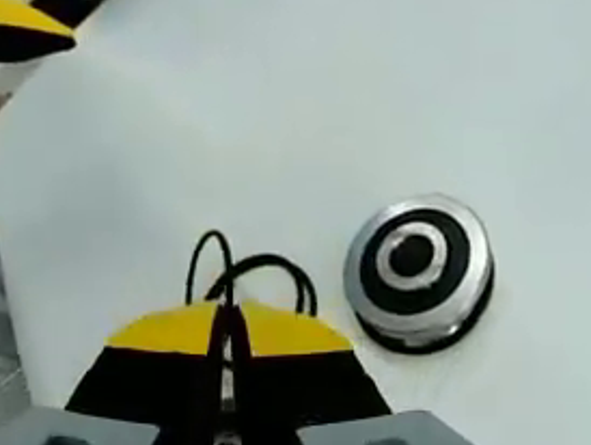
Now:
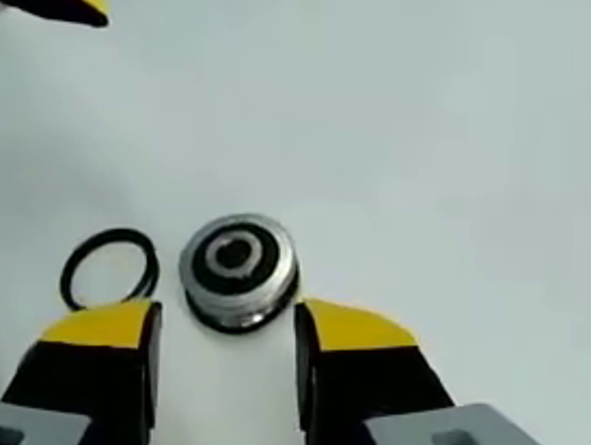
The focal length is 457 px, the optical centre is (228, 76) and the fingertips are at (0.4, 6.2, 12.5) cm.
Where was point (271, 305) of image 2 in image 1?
[469, 311]
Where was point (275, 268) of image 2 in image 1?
[468, 265]
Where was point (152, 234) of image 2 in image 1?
[288, 253]
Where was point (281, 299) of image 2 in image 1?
[480, 300]
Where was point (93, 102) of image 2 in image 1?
[177, 114]
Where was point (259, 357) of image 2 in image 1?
[462, 373]
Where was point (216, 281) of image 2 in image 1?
[396, 296]
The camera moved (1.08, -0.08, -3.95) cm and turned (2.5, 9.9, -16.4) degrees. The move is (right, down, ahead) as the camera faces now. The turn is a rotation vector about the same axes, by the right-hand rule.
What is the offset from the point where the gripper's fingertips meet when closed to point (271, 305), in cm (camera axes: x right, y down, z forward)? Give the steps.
Match in image 1: (469, 311)
Lens distortion: too large to triangulate
Estimated depth ≈ 13.7 cm
Right of the camera ≈ 1.4 cm
Down from the camera ≈ 7.6 cm
Offset = (right, down, depth) - fingertips = (1.4, 7.6, 13.7) - (0.4, 6.2, 12.5) = (1.0, 1.4, 1.2) cm
Between the fingers? maybe
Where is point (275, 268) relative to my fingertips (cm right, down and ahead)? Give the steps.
Match in image 1: (468, 265)
Lens distortion: too large to triangulate
Estimated depth ≈ 14.1 cm
Right of the camera ≈ 1.5 cm
Down from the camera ≈ 6.4 cm
Offset = (right, down, depth) - fingertips = (1.5, 6.4, 14.1) - (0.4, 6.2, 12.5) = (1.1, 0.2, 1.6) cm
Between the fingers? no
